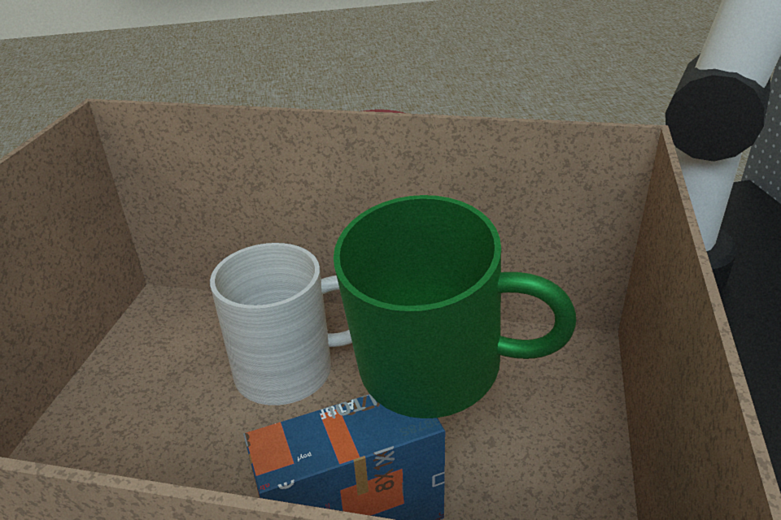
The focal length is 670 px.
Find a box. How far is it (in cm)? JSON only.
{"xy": [353, 461], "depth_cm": 32.9}
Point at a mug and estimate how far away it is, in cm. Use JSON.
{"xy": [277, 333], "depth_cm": 42.6}
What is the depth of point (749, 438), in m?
0.221
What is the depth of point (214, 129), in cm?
47.7
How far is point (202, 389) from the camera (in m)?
0.478
